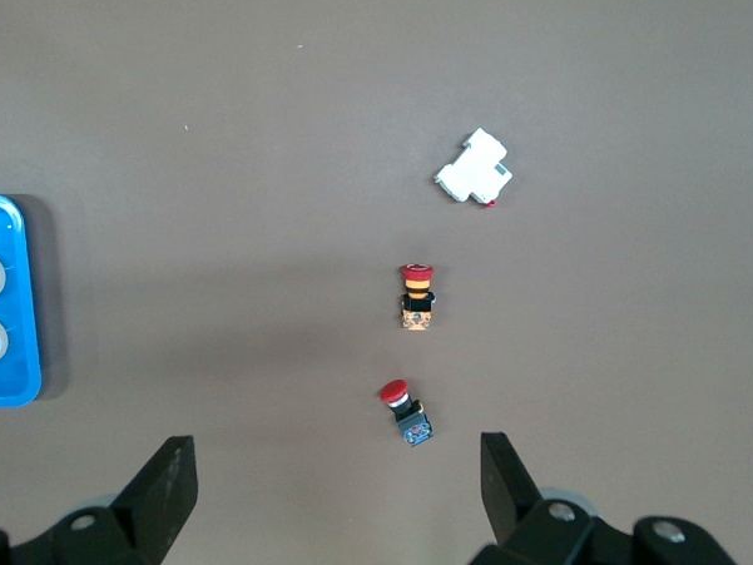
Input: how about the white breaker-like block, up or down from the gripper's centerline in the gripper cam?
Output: up
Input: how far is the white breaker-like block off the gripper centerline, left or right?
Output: 13.7 cm to the right
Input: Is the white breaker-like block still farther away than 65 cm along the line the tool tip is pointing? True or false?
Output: false
